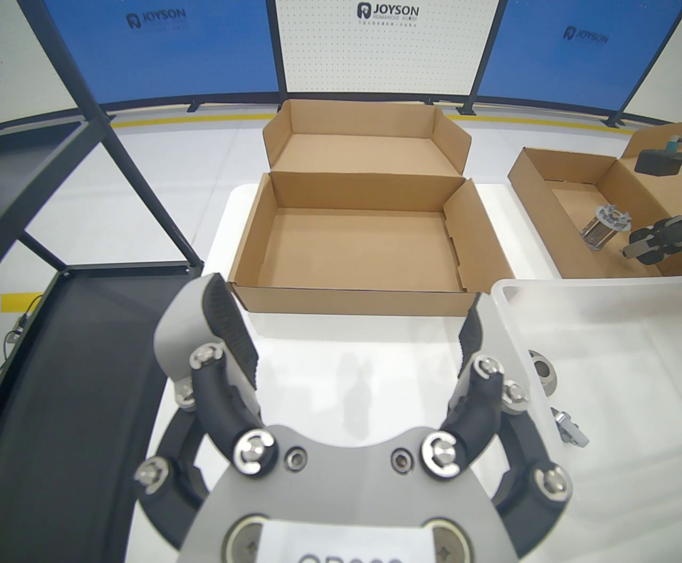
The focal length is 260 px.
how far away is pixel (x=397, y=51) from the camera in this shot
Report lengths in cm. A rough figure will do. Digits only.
144
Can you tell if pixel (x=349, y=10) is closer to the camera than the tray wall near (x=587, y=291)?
nope
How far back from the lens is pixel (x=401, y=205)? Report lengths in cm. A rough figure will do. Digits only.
44
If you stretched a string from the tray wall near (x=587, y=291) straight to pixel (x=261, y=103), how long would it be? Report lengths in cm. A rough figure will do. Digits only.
207
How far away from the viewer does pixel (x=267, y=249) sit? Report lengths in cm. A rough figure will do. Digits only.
39
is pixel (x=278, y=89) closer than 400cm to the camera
yep
